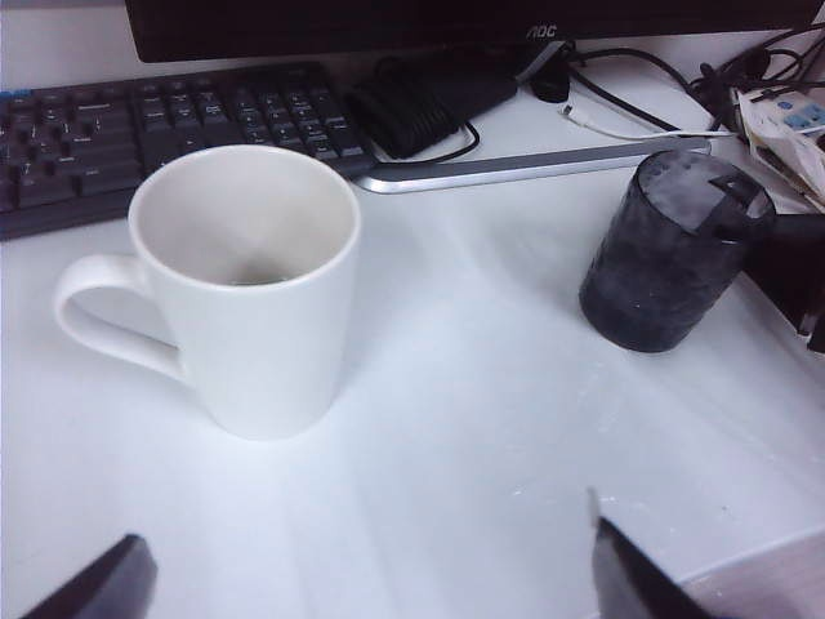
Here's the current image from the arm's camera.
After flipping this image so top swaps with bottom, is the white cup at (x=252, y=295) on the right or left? left
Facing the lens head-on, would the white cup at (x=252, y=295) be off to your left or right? right
